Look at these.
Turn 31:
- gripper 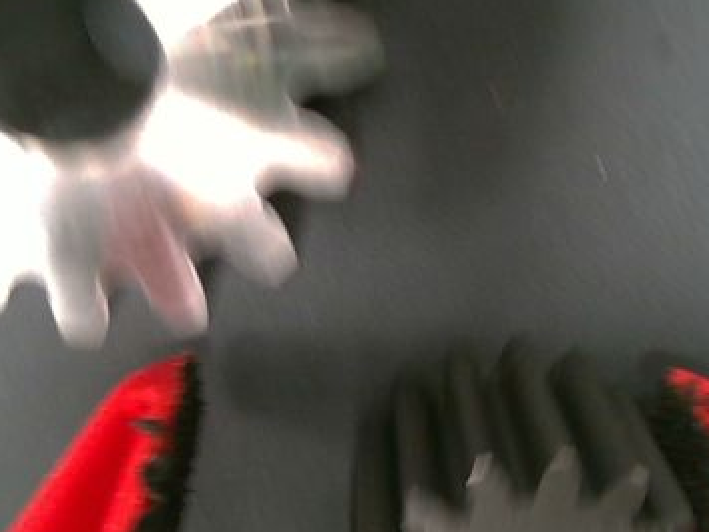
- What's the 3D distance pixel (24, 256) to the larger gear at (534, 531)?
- It's about 5.9 centimetres.
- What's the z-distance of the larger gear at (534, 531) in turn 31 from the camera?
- The larger gear at (534, 531) in turn 31 sits about 8.5 centimetres away.
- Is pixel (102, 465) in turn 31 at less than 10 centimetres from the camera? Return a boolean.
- True
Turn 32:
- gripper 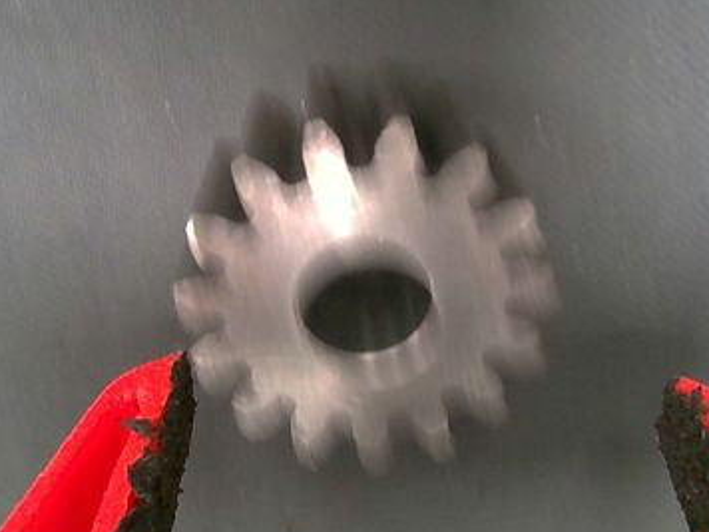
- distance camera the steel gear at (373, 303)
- 9.5 centimetres.
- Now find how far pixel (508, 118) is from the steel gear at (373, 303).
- Somewhere around 3.3 centimetres.
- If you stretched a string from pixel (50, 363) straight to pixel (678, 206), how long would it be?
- Just about 9.7 centimetres.
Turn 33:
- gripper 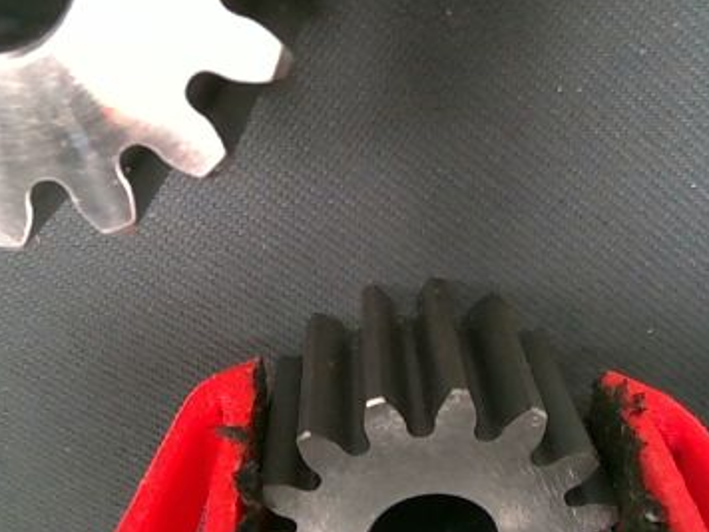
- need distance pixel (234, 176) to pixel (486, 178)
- I'd say 3.2 centimetres.
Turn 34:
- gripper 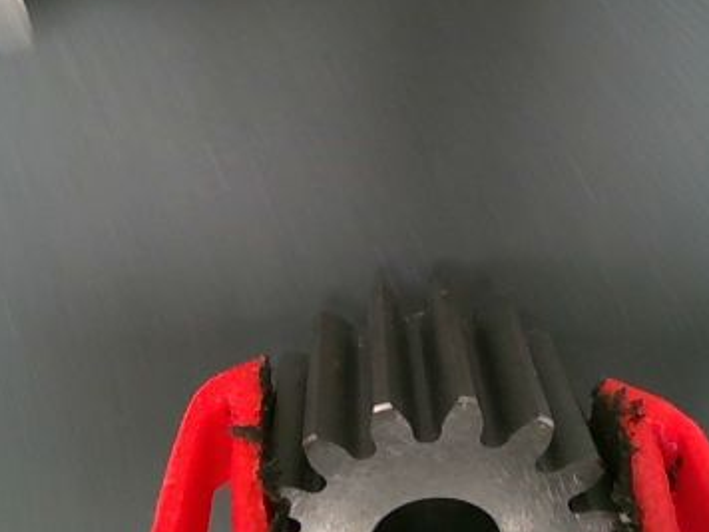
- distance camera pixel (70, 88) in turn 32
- Its depth is about 10.0 centimetres.
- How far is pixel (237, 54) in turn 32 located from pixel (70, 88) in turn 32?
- Somewhere around 2.3 centimetres.
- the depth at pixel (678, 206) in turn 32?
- It's 11.3 centimetres away.
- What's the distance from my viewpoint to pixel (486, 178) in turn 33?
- About 9.7 centimetres.
